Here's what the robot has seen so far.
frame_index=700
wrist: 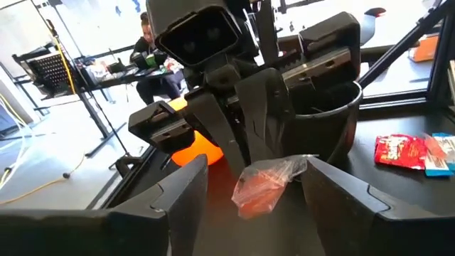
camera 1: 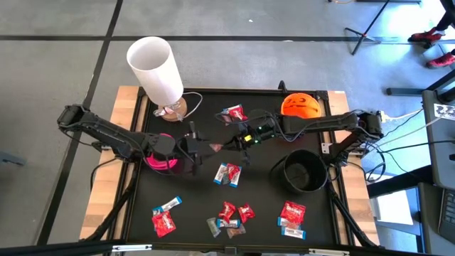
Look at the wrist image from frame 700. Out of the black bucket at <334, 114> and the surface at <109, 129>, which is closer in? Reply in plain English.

The black bucket at <334, 114> is closer to the camera.

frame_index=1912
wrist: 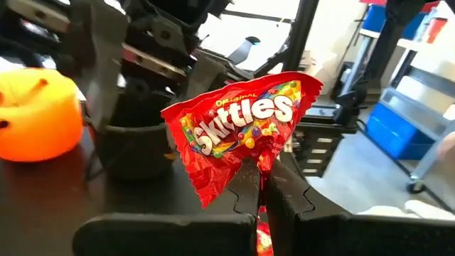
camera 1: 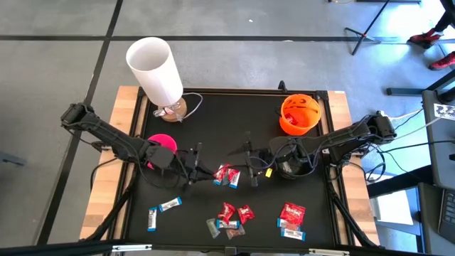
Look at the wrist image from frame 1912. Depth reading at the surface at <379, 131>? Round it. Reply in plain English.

Around 230 cm.

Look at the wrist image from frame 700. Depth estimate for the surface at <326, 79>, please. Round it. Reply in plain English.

I'd say 18 cm.

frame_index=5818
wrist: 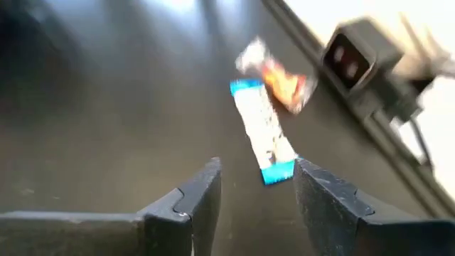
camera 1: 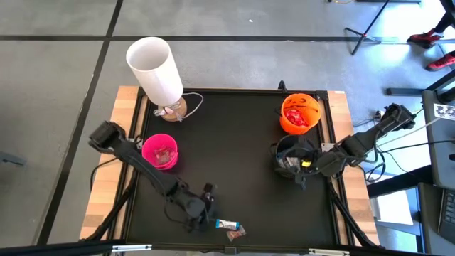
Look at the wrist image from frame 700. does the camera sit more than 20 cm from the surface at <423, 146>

Yes.

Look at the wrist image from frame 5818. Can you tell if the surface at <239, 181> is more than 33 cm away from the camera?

No.

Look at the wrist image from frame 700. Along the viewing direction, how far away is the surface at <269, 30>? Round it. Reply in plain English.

Around 51 cm.

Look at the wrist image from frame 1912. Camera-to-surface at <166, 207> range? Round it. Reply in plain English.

40 cm or so.

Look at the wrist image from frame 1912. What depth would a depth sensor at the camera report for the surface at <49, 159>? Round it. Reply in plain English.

Depth: 46 cm.

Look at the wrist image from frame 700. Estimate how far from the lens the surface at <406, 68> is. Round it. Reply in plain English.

Looks like 246 cm.

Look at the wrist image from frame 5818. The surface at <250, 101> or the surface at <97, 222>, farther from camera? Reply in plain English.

The farther one is the surface at <250, 101>.

